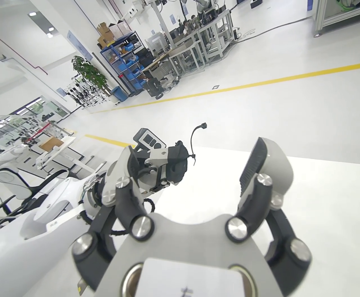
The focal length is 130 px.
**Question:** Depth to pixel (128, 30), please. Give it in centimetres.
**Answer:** Roughly 414 cm.

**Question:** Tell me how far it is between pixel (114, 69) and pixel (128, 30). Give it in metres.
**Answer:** Looks like 1.33 m.

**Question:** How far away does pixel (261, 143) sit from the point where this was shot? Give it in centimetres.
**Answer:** 9 cm or so.

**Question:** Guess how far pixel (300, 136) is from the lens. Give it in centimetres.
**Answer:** Maybe 109 cm.

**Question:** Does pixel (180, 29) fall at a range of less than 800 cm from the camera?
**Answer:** yes

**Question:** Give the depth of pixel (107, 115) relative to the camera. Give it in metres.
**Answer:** Approximately 4.64 m.

